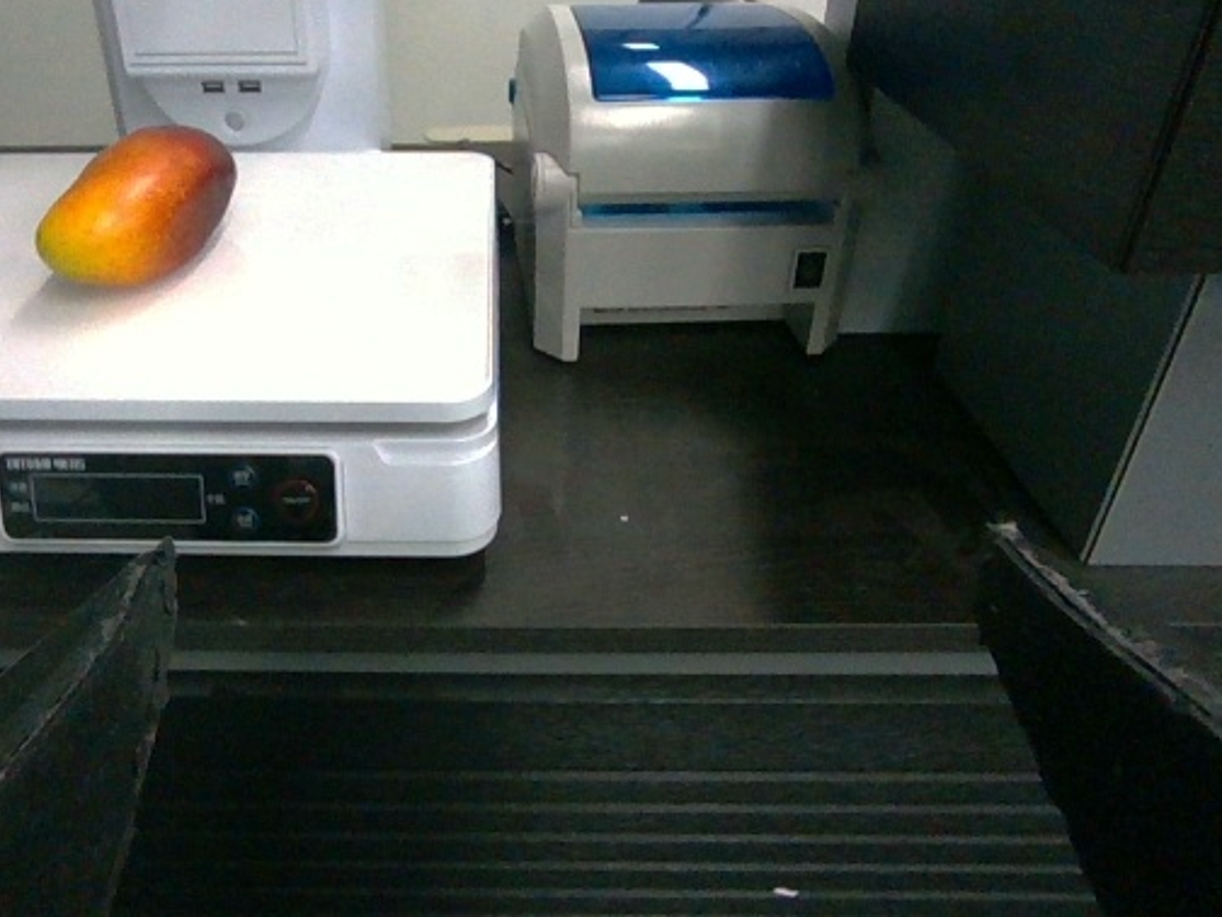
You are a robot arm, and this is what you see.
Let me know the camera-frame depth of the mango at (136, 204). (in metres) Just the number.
0.420
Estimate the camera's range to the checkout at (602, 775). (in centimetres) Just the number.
42.0
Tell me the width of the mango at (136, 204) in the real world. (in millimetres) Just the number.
61
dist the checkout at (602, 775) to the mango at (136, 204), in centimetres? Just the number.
31.5
